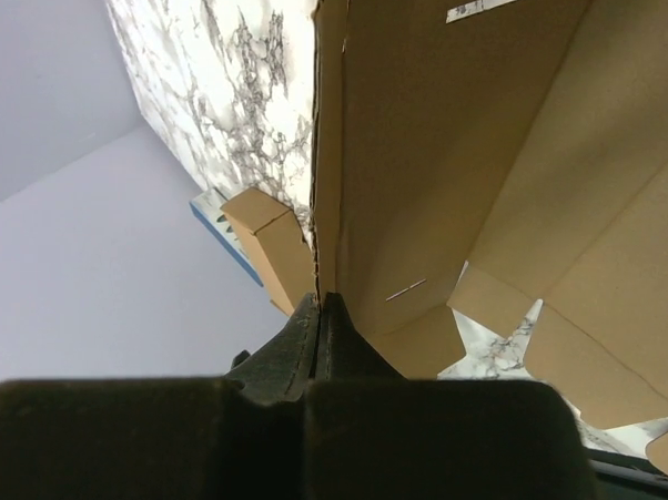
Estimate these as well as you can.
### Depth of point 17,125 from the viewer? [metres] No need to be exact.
Somewhere near 0.66 metres.

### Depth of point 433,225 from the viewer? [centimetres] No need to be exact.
Close to 22 centimetres.

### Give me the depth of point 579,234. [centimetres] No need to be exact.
20 centimetres or so.

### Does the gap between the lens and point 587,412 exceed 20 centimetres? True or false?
true

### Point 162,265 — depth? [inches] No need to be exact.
It's roughly 31 inches from the lens.

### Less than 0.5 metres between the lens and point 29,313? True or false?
false

